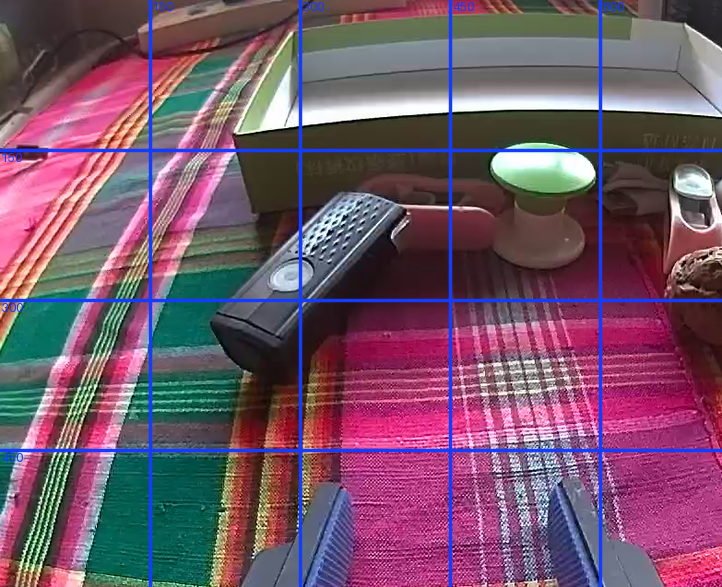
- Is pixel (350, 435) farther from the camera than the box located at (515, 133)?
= No
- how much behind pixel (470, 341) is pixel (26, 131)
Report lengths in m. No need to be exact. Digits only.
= 0.23
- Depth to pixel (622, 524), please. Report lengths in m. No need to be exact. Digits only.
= 0.11
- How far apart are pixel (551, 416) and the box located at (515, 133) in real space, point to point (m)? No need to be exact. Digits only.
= 0.11
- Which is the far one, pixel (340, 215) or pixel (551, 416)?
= pixel (340, 215)
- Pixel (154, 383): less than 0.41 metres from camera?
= Yes
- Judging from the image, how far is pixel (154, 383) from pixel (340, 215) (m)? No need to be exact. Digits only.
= 0.08
